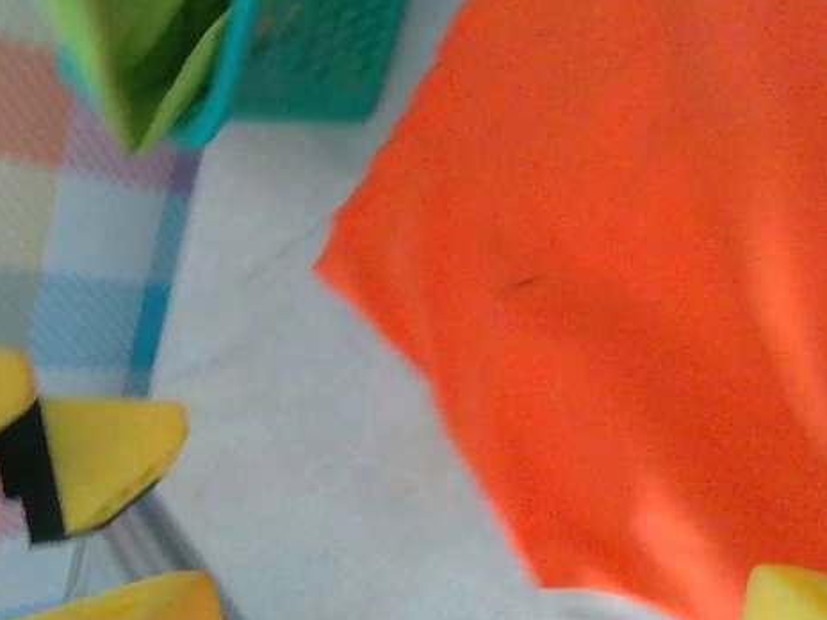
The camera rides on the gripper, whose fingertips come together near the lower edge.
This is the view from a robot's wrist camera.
[INFO] the lime green shorts @ [120, 2] L/R of the gripper: left
[INFO] the basket @ [325, 20] ahead of fingertips along the gripper's axis: 30.0 cm
[INFO] shift to point the fingers at the basket @ [325, 20]: left 7.1 cm, then up 6.4 cm
